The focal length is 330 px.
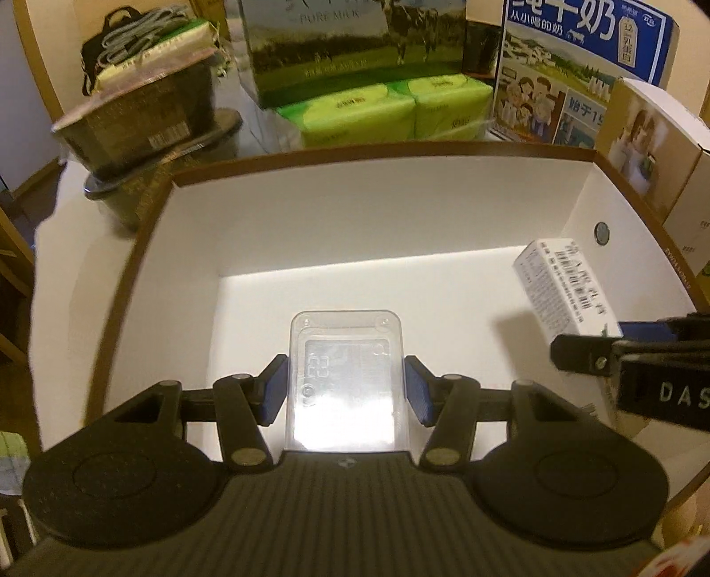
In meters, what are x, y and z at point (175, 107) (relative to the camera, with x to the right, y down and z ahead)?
(-0.173, -0.176, 0.269)

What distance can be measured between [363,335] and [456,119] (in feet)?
1.045

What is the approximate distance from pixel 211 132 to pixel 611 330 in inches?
15.43

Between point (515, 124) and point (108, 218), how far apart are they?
58.7 centimetres

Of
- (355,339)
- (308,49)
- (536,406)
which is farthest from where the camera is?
(308,49)

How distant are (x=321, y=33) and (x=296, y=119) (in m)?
0.098

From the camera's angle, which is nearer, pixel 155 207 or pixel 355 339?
pixel 355 339

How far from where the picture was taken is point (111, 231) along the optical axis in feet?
1.146

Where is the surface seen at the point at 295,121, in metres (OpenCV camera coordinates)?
(-0.048, -0.149, 0.282)

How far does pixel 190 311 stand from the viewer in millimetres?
218

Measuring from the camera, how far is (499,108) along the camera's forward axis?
0.400 m

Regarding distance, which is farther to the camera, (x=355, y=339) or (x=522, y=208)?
(x=522, y=208)

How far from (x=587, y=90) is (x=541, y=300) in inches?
12.21

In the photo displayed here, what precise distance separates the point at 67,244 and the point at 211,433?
36.9 centimetres

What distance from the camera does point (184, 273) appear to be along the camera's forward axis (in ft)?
0.707

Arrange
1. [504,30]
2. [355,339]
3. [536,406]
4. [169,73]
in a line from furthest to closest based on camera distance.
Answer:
[504,30]
[169,73]
[355,339]
[536,406]

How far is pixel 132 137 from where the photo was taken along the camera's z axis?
10.33 inches

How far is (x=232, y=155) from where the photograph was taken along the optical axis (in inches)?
13.55

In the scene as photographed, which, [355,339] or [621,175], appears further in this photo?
[621,175]

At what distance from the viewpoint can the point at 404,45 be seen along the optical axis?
0.305m

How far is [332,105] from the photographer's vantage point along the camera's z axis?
29.9 cm

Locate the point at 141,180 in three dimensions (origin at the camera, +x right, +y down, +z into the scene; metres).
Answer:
(-0.215, -0.106, 0.289)

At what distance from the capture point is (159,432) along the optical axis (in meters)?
0.061
